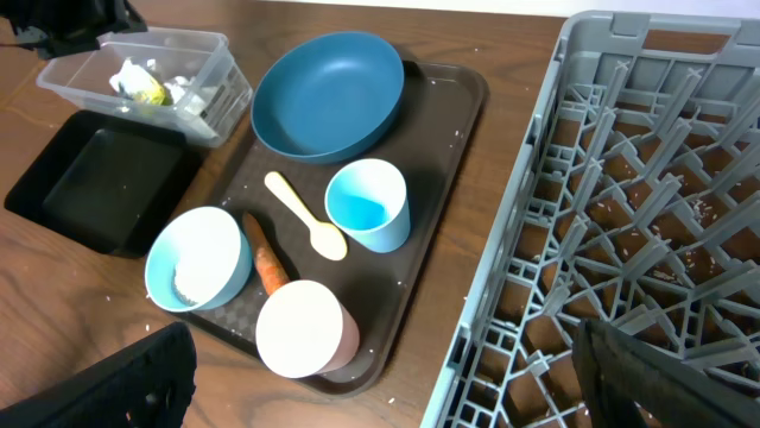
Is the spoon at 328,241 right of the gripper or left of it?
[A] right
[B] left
B
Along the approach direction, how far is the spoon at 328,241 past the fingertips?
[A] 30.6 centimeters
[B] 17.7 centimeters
A
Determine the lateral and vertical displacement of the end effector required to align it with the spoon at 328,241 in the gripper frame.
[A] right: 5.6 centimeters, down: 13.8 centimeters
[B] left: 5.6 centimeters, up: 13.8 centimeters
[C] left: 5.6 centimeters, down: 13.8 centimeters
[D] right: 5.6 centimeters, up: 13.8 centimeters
C
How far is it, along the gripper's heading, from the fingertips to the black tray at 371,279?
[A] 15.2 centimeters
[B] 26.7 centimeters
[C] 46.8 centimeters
B
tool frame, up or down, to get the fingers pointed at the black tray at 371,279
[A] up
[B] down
B
